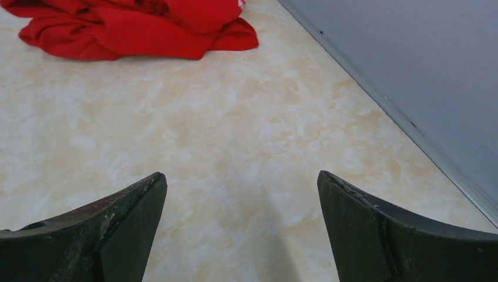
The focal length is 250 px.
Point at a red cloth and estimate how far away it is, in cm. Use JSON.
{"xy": [80, 29], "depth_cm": 26.9}
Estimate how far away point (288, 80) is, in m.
0.296
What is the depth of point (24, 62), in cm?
28.4
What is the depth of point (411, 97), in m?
0.292
